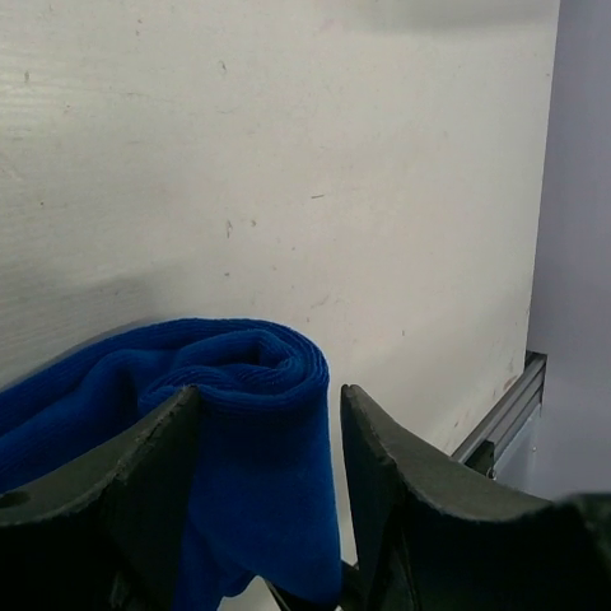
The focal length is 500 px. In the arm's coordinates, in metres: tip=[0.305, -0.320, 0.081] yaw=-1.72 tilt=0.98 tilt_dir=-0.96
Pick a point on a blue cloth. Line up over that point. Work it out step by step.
Blue cloth: pixel (262, 495)
Spot straight below the gripper: (251, 384)
Offset right in the image ≈ 0.002 m
Offset up in the image ≈ -0.037 m
Image right, in the arm's axes = (cos(yaw), sin(yaw)) = (cos(-1.72), sin(-1.72)) = (-0.149, -0.989)
Image up, in the arm's axes = (-sin(yaw), cos(yaw)) = (0.989, -0.149)
Move = offset right * image right + offset up * image up = 0.002 * (-0.149, -0.989) + (-0.037) * (0.989, -0.149) = (-0.037, 0.004) m
New position = tip + move = (0.305, -0.320) + (-0.037, 0.004) = (0.268, -0.316) m
Distance to move = sqrt((-0.037)^2 + 0.004^2) = 0.037 m
Lined up before the move (within 0.02 m)? 0.037 >= 0.02, so no
